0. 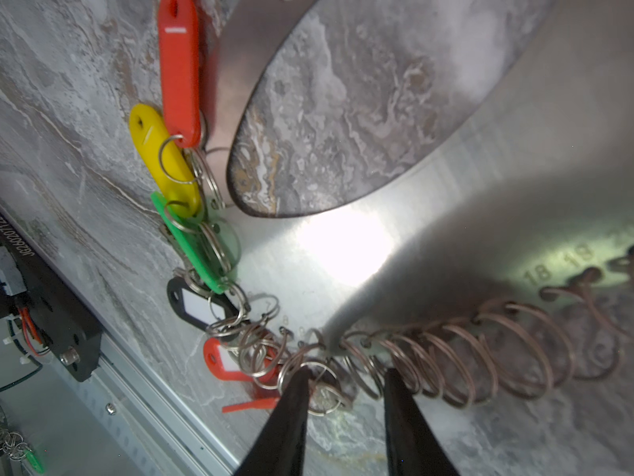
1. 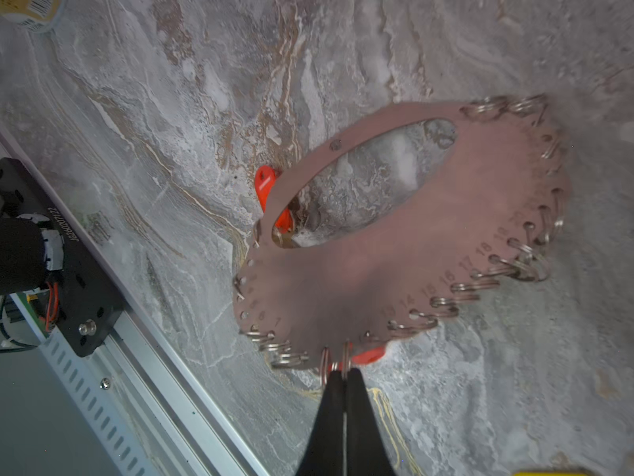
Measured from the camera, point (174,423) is 9.7 inches away.
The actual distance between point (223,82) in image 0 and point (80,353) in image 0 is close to 8.8 inches.
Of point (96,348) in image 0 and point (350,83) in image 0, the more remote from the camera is point (96,348) in image 0.
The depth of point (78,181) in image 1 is 10.8 inches.
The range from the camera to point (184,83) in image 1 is 8.8 inches.
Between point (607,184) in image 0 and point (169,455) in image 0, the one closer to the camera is point (607,184) in image 0.
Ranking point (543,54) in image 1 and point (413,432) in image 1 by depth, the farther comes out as point (413,432) in image 1.
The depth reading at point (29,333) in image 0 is 9.3 inches.
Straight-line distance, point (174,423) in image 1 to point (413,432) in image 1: 7.9 inches.
